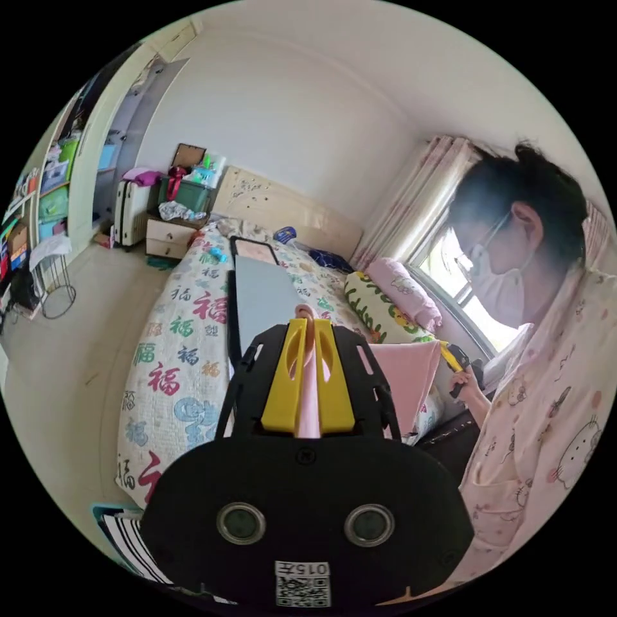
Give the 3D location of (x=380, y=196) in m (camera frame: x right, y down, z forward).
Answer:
(1.088, -1.832, 2.315)

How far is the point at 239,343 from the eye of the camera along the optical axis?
0.788 metres

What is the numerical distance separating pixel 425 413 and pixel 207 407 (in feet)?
4.452

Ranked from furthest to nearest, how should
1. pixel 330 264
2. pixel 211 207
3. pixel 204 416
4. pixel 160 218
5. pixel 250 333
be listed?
pixel 330 264 → pixel 211 207 → pixel 160 218 → pixel 250 333 → pixel 204 416

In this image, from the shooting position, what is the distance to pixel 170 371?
0.524 m

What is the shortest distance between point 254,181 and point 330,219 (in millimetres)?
1180

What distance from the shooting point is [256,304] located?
1063 millimetres

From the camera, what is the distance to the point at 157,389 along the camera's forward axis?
447 mm

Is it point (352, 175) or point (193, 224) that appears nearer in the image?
point (193, 224)

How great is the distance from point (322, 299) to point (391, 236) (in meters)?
1.402

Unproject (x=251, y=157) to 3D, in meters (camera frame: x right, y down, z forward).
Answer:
(-0.686, -1.836, 1.552)

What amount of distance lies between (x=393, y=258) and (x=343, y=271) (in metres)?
0.738

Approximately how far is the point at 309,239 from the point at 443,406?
2592 mm

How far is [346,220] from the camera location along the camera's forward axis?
2.465 metres

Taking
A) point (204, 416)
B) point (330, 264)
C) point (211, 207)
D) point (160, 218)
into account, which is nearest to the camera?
point (204, 416)

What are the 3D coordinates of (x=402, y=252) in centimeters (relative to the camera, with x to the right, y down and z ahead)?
(117.4, -79.7, 204.5)

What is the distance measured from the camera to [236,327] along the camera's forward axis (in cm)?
85.3

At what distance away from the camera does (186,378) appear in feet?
1.786

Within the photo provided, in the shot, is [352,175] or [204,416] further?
[352,175]

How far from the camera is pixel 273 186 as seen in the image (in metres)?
1.862

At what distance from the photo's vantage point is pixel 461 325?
1364 mm

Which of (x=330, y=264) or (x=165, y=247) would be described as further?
(x=330, y=264)

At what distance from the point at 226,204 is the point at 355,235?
6.333 feet
